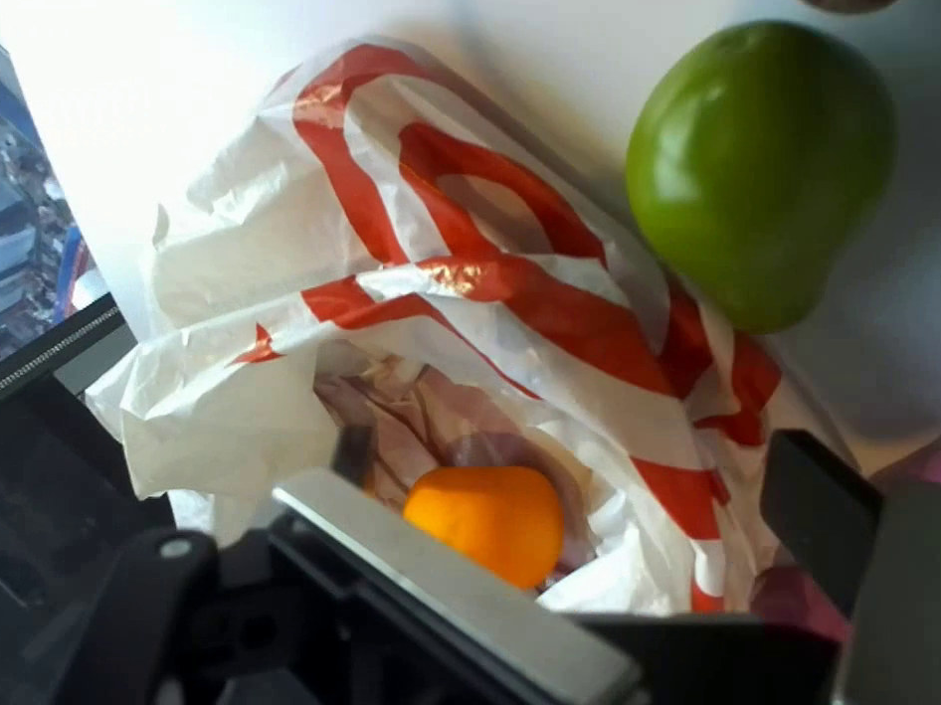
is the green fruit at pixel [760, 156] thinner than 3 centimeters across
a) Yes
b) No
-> b) No
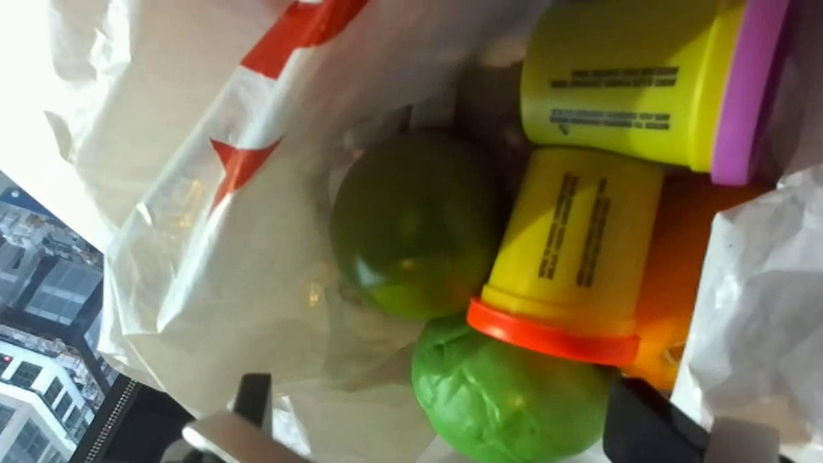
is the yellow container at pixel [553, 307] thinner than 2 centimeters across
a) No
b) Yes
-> a) No
